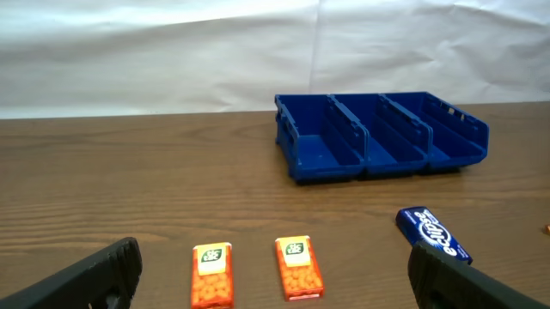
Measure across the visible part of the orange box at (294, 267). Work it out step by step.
True span ≈ 3.7 cm
Opposite edges: (280, 271), (317, 263)
Apparent span = √((317 − 280)² + (271 − 263)²) = 38 px
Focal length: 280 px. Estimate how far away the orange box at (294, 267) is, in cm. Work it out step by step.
Distance from the camera = focal length × true span / apparent span = 280 × 3.7 / 38 = 27.3 cm
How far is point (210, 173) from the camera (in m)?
0.418
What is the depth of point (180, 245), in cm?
30.5
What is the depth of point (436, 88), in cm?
67.1
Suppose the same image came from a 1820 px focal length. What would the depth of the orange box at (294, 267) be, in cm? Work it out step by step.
Distance from the camera = focal length × true span / apparent span = 1820 × 3.7 / 38 = 177.2 cm
